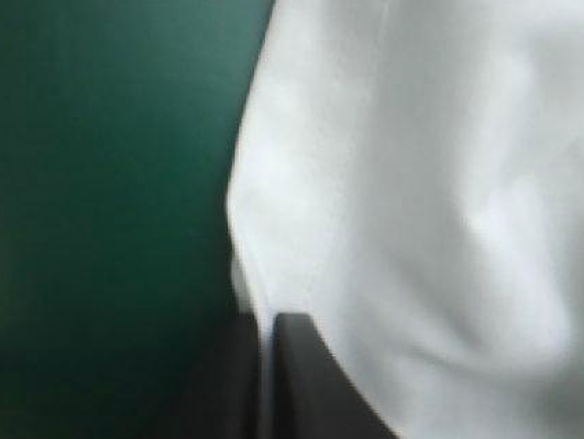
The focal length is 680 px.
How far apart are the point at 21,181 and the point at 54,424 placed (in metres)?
0.041

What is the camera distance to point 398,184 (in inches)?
4.50

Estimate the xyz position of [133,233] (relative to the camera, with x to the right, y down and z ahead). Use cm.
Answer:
(-2.6, 0.2, 11.1)

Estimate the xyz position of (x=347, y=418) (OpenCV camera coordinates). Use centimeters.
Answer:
(0.7, 2.4, 8.4)

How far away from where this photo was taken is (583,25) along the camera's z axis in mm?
112

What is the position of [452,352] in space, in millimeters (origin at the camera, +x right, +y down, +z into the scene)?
(27, 23, 119)

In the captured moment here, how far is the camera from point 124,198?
11.0 centimetres

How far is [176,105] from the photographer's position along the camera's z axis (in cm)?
10.9

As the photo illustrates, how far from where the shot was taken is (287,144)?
0.112 m

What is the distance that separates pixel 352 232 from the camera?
116 mm

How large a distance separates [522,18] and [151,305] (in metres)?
0.076

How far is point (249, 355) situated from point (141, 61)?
49mm

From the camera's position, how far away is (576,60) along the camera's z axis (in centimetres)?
11.4

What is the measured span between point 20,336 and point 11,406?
0.039 ft

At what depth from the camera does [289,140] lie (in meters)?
0.112

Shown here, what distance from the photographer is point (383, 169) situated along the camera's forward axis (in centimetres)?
11.4

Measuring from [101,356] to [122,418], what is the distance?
11 mm
